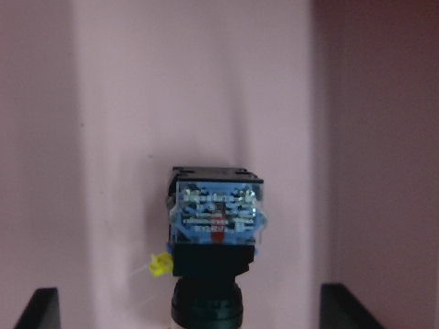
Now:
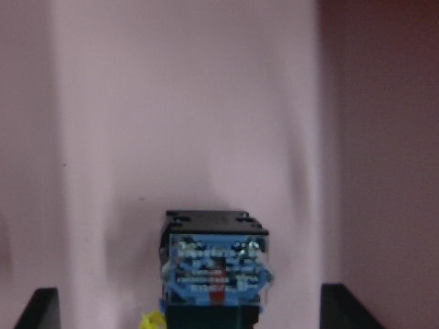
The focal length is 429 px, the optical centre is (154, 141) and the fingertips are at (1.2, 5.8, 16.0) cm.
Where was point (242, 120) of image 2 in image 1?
[241, 86]
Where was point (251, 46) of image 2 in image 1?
[250, 18]
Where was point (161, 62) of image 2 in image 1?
[170, 33]
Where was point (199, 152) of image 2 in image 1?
[203, 115]
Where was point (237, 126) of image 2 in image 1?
[237, 92]
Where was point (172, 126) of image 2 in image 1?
[179, 92]
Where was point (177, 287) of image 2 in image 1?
[183, 228]
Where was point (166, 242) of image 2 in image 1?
[173, 191]
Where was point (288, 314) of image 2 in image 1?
[280, 261]
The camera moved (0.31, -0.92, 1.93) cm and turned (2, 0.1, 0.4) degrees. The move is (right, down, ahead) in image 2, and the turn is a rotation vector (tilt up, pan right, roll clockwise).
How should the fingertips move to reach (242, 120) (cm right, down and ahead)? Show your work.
Same point in image 1: (241, 86)
Lens distortion: small
With the camera's turn undone = (241, 86) rotated by (-2, -0.1, -0.4) degrees = (240, 101)
Shift in y = 101 - 120 = -19 px
Pixels from centre = 101 - 141 = -40 px
Depth = (focal length * move down - pixels from centre * move ahead) / shift = (429 * (-0.92) - (-40) * 1.93) / (-19) = (-394.68 - (-77.2)) / (-19) = -317.48 / (-19) = 16.7 cm
Right of the camera = (x - centre x) * depth / focal length = (242 - 154) * 16.7 / 429 = 3.4 cm
Down from the camera = (y - centre y) * depth / focal length = (120 - 141) * 16.7 / 429 = -0.8 cm
Offset = (right, down, depth) - fingertips = (3.4, -0.8, 16.7) - (1.2, 5.8, 16.0) = (2.2, -6.6, 0.7) cm
Between the fingers? no
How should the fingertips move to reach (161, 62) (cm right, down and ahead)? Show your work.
Same point in image 1: (170, 33)
Lens distortion: small
With the camera's turn undone = (170, 33) rotated by (-2, -0.1, -0.4) degrees = (168, 49)
Shift in y = 49 - 62 = -13 px
Pixels from centre = 49 - 141 = -92 px
Depth = (focal length * move down - pixels from centre * move ahead) / shift = (429 * (-0.92) - (-92) * 1.93) / (-13) = (-394.68 - (-177.56)) / (-13) = -217.12 / (-13) = 16.7 cm
Right of the camera = (x - centre x) * depth / focal length = (161 - 154) * 16.7 / 429 = 0.3 cm
Down from the camera = (y - centre y) * depth / focal length = (62 - 141) * 16.7 / 429 = -3.1 cm
Offset = (right, down, depth) - fingertips = (0.3, -3.1, 16.7) - (1.2, 5.8, 16.0) = (-0.9, -8.9, 0.7) cm
Between the fingers? no
